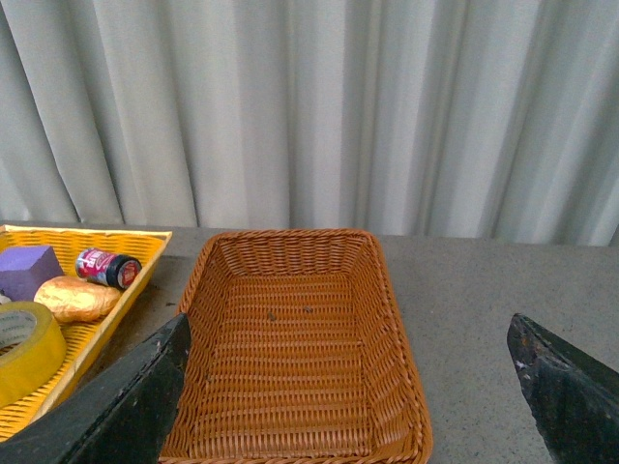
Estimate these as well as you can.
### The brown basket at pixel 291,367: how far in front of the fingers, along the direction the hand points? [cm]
Roughly 21.1 centimetres.

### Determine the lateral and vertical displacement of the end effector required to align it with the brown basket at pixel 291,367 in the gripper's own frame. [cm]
Aligning the claw with the brown basket at pixel 291,367 in gripper coordinates takes 2.8 centimetres to the left and 25.9 centimetres down.

